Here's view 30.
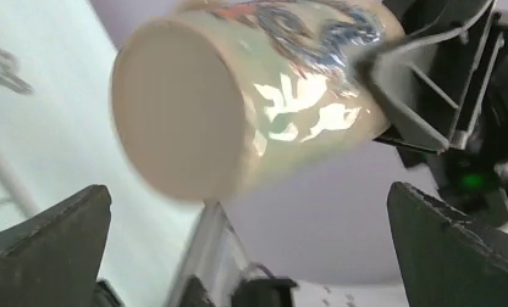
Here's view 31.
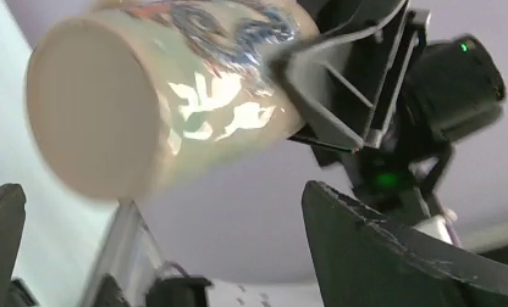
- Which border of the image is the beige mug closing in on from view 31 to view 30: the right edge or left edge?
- Right edge.
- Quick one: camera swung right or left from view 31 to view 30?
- Left.
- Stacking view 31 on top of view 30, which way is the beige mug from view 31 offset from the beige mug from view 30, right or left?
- Left.
